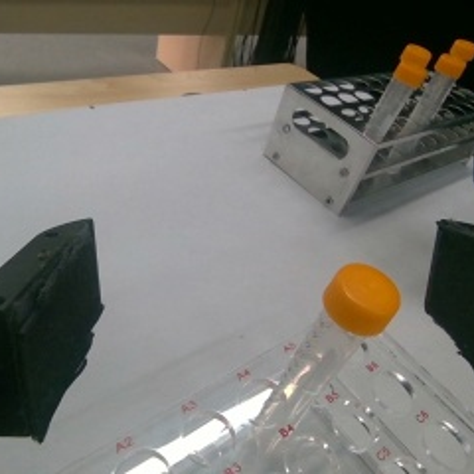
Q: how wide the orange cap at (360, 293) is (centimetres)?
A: Roughly 2.0 centimetres.
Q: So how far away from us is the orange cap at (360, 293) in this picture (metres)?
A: Looks like 0.127 metres.
